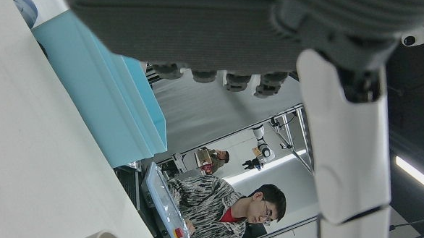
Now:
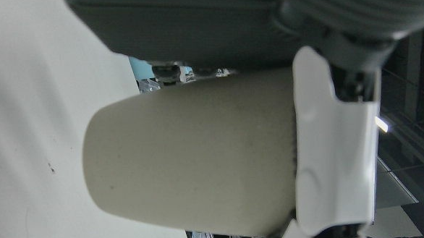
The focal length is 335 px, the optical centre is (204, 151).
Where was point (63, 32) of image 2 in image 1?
[95, 164]
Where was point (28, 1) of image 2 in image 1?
[76, 161]
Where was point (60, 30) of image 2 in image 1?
[94, 165]
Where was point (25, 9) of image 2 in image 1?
[77, 169]
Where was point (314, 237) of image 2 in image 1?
on the gripper
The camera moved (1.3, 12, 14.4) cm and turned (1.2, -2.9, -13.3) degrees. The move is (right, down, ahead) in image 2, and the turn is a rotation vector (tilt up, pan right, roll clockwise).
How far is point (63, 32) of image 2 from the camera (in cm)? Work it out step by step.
Same point in image 1: (95, 164)
Lens distortion: small
Corrected for the turn = (95, 164) rotated by (-1.2, 2.9, 13.3) degrees = (112, 148)
Parallax in y = 148 − 32 = 116 px
Pixels from centre = 148 − 151 = -3 px
Depth = (focal length × move down − pixels from centre × move ahead) / parallax = (335 × 12 − (-3) × 14.4) / 116 = (4020 − (-43.2)) / 116 = 4063.2 / 116 = 35.0 cm
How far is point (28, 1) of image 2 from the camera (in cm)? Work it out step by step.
Same point in image 1: (76, 161)
Lens distortion: small
Corrected for the turn = (76, 161) rotated by (-1.2, 2.9, 13.3) degrees = (95, 140)
Parallax in y = 140 − 1 = 139 px
Pixels from centre = 140 − 151 = -11 px
Depth = (focal length × move down − pixels from centre × move ahead) / parallax = (335 × 12 − (-11) × 14.4) / 139 = (4020 − (-158.4)) / 139 = 4178.4 / 139 = 30.1 cm
